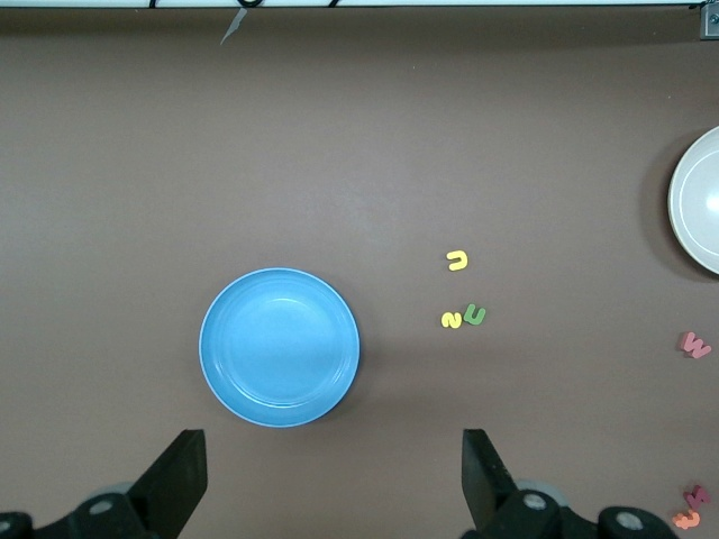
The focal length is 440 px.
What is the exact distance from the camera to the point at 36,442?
0.567m

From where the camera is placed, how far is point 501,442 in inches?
22.04

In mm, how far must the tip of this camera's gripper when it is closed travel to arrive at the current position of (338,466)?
441

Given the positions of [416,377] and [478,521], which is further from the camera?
[416,377]

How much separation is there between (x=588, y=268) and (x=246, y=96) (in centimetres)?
49.1

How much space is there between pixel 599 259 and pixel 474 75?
0.285 meters

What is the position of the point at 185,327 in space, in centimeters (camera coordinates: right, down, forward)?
(-22.9, 6.9, 56.3)

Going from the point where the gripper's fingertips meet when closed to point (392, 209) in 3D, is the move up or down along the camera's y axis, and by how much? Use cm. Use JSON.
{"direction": "up", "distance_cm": 14.5}

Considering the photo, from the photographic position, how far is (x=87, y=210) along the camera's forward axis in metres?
0.561

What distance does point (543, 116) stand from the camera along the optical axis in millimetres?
552

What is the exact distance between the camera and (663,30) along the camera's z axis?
550 millimetres

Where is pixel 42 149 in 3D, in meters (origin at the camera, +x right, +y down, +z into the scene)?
(-0.416, -0.162, 0.560)

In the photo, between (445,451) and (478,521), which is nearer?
(478,521)

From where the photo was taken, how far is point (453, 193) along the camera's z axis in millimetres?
555

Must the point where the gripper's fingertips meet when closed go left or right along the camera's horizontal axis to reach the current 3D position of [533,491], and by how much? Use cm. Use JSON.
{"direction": "right", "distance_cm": 5.3}

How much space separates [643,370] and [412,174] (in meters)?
0.389

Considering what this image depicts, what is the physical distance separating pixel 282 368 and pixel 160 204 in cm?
26.4

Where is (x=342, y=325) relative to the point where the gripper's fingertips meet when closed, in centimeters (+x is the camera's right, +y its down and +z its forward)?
(-1.6, 0.1, 38.4)

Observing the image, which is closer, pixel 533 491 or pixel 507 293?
pixel 533 491

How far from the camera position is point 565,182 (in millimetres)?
553

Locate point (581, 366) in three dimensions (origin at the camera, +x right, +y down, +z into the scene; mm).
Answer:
(281, 119, 557)

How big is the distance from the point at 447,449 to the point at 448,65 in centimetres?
49.3

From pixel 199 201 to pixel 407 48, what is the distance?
1.084 ft

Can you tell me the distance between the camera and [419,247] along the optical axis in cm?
55.6

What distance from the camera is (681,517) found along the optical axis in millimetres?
555
